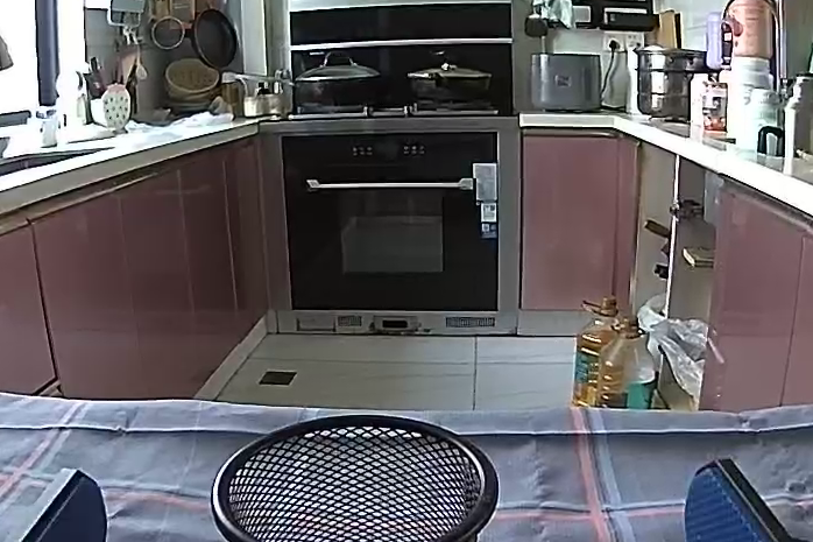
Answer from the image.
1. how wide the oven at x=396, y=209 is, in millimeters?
804 mm
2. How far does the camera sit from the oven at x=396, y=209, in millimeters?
2459 mm
